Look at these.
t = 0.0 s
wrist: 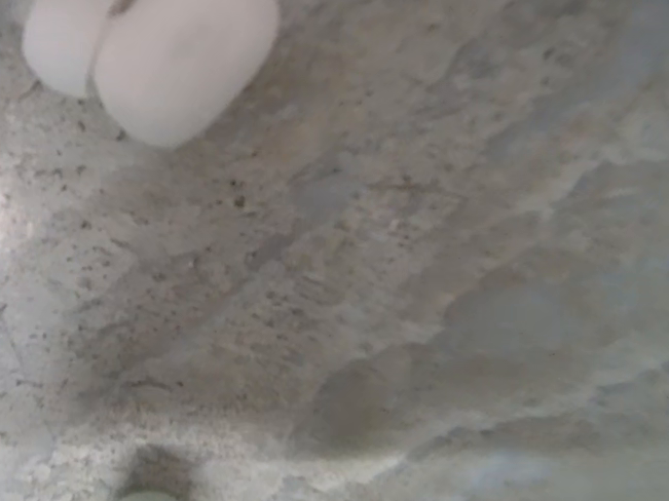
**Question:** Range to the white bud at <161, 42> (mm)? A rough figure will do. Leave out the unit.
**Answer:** 68

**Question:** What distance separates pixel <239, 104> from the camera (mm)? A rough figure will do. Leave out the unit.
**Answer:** 86

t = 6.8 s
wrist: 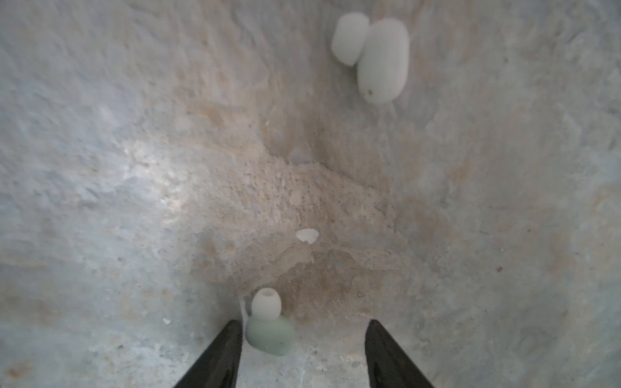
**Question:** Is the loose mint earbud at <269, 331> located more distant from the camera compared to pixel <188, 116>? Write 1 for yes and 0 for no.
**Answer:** 1

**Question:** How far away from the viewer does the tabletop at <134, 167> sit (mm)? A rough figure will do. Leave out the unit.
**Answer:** 72

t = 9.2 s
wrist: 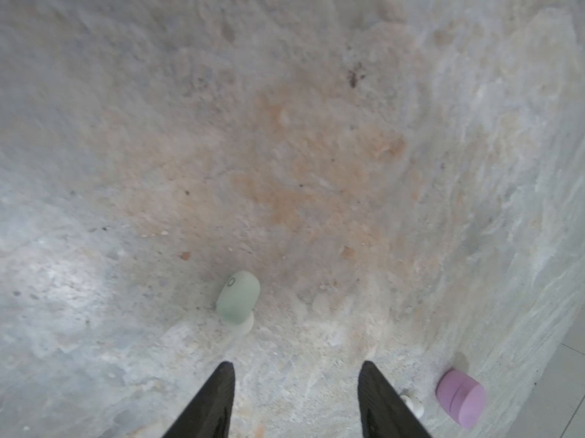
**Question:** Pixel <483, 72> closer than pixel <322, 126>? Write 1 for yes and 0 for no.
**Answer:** 0

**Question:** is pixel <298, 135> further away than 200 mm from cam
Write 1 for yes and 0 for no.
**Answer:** 0

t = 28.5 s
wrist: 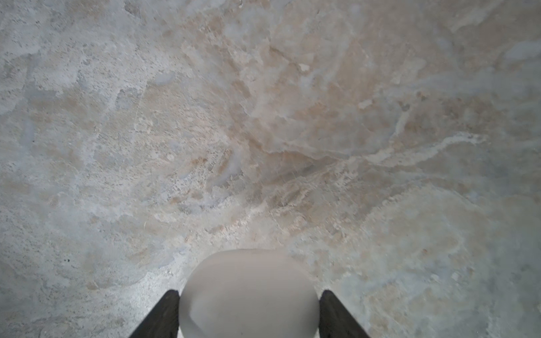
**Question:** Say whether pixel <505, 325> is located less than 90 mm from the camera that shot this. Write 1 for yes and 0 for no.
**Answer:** 0

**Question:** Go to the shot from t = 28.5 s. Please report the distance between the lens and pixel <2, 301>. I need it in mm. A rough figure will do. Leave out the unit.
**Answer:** 154

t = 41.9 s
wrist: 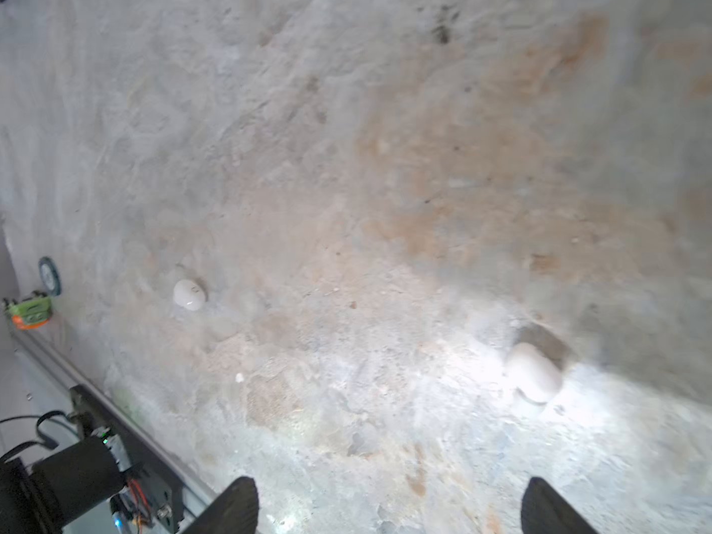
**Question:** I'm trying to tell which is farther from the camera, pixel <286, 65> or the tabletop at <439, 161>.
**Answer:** pixel <286, 65>

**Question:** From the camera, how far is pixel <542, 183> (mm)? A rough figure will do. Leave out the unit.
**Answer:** 114

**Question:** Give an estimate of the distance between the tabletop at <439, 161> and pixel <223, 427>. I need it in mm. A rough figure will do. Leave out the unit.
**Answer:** 252

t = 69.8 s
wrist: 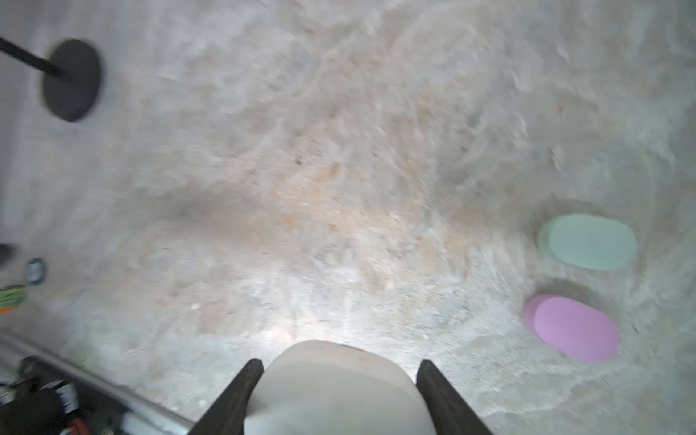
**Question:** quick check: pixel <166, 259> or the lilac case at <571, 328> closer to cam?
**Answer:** lilac case at <571, 328>

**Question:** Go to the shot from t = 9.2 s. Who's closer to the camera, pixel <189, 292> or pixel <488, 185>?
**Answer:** pixel <189, 292>

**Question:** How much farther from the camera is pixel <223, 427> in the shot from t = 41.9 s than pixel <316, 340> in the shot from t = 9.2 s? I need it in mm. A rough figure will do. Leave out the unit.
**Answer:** 123

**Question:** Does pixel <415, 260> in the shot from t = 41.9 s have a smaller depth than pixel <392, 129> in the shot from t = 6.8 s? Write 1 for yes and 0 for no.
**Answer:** 0

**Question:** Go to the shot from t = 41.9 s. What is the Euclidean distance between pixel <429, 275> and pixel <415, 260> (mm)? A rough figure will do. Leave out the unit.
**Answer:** 9

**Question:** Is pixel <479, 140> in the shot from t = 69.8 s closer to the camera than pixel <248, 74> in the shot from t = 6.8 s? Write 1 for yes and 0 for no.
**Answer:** 0

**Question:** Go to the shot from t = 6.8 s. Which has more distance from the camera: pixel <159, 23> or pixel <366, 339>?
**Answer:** pixel <366, 339>

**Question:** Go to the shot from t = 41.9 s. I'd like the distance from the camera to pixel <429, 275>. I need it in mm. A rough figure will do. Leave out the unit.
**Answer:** 145

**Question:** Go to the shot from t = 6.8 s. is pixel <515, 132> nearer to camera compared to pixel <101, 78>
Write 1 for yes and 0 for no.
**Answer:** 0

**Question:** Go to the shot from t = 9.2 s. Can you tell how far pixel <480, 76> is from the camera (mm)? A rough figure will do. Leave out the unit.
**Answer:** 163

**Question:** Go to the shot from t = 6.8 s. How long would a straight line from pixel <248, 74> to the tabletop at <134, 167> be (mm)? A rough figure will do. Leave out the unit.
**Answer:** 47

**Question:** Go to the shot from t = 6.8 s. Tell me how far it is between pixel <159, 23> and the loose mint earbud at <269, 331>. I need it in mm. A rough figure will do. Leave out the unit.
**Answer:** 108

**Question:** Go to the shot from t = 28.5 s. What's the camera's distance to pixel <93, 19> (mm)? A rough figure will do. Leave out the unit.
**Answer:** 162

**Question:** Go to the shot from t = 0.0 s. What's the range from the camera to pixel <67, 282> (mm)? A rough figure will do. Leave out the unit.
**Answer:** 93

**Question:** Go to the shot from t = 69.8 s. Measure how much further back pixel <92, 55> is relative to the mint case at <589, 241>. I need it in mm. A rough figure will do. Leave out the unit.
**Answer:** 170

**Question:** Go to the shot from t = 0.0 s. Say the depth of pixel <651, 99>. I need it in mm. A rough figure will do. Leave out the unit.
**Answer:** 97

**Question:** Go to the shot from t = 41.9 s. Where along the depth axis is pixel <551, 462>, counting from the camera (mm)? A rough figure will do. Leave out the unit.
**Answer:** 126

